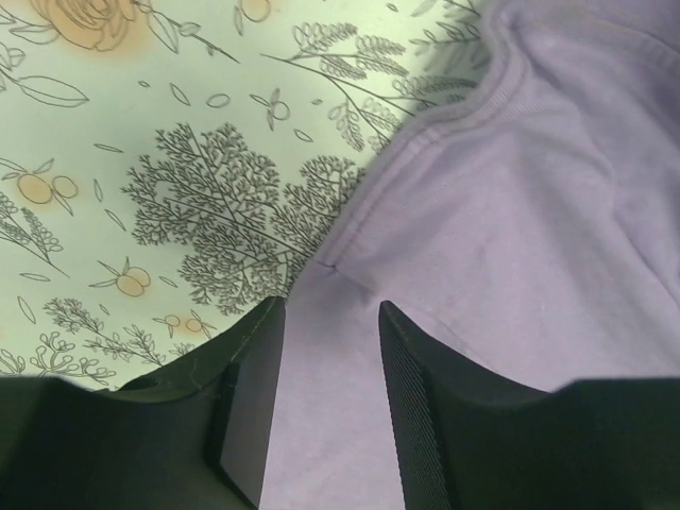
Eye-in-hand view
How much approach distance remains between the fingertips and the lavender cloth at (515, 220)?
About 3.1 cm.
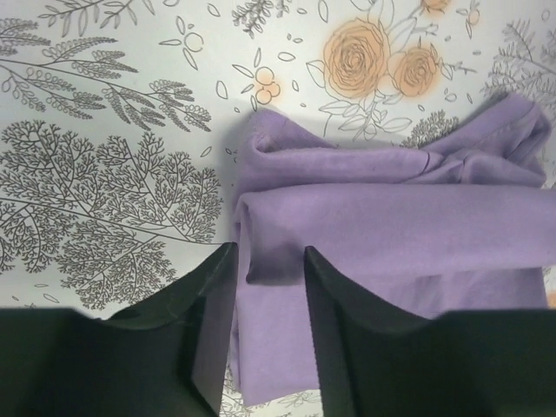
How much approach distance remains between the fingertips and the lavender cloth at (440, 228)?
About 2.4 cm.
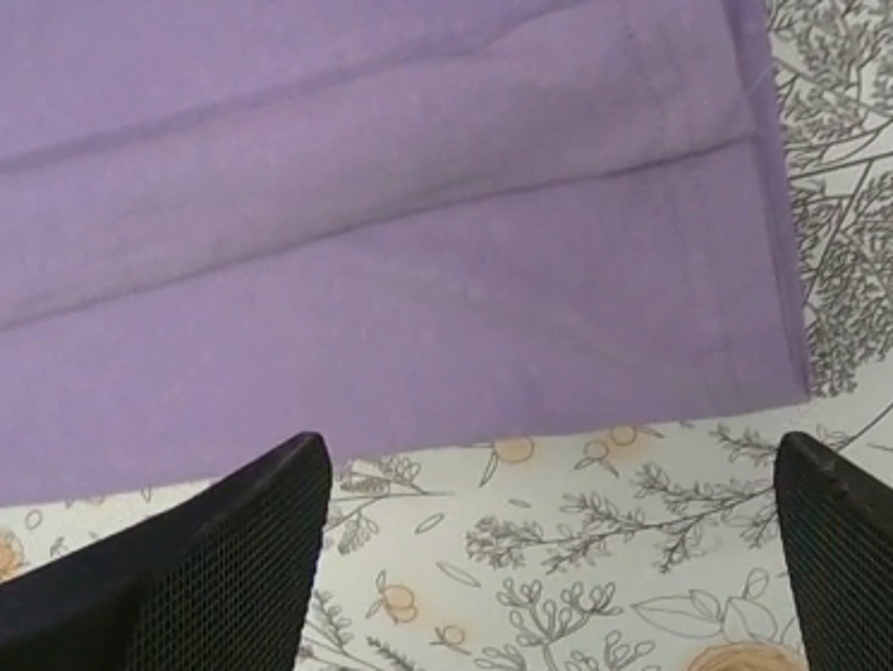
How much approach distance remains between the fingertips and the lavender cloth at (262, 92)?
About 10.8 cm.
